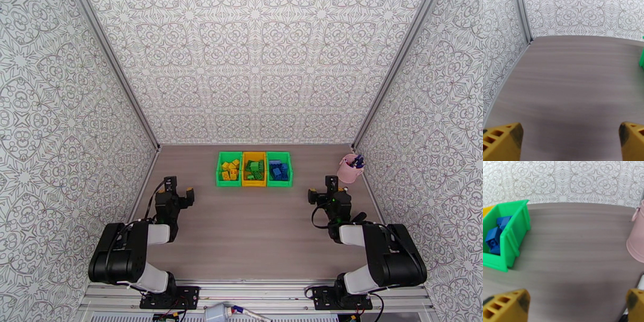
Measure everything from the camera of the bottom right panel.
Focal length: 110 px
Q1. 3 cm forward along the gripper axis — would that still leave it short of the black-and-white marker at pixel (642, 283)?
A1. yes

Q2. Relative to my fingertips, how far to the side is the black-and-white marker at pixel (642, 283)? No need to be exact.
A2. right by 12 cm

